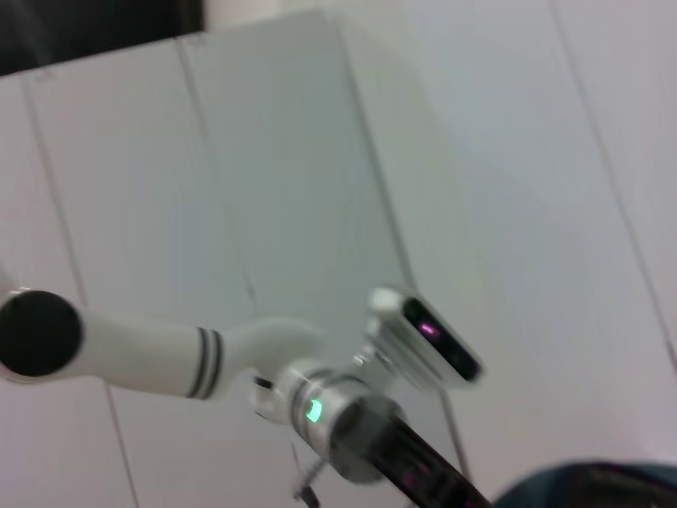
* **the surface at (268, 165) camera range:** 1.26 m
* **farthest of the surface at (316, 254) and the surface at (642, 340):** the surface at (316, 254)
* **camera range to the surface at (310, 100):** 1.27 m
